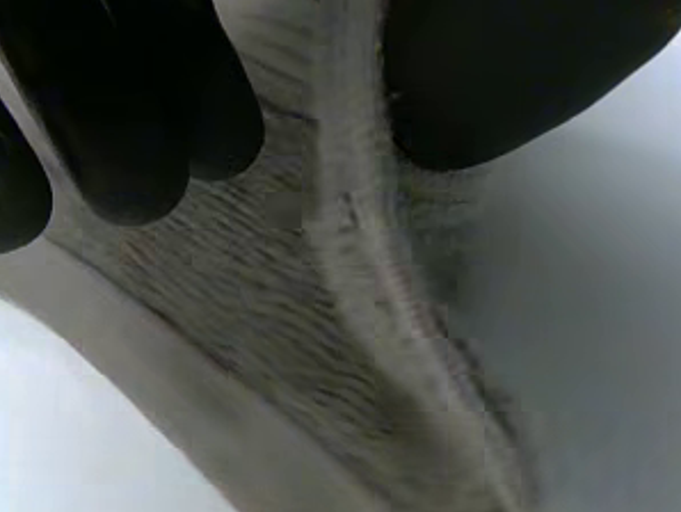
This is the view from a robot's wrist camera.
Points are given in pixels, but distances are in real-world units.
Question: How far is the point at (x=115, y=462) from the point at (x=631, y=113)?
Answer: About 12.0 cm.

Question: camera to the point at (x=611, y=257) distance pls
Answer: About 15.0 cm.

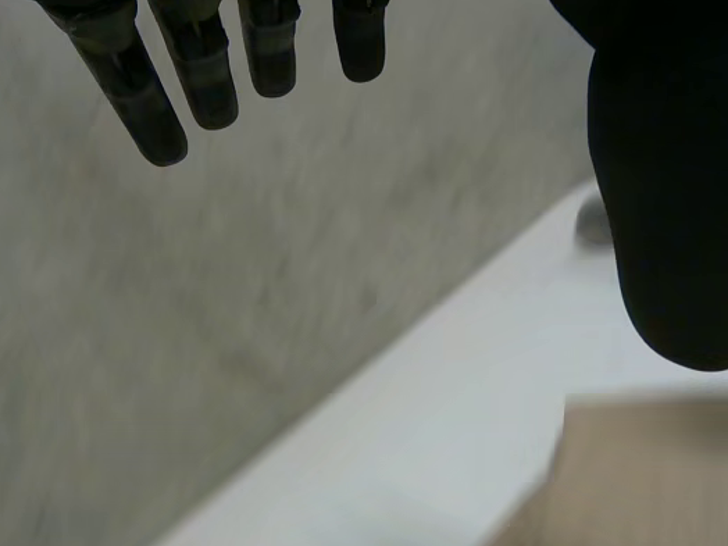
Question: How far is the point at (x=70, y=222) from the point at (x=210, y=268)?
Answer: About 14.6 cm.

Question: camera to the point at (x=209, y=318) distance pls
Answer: About 61.5 cm.

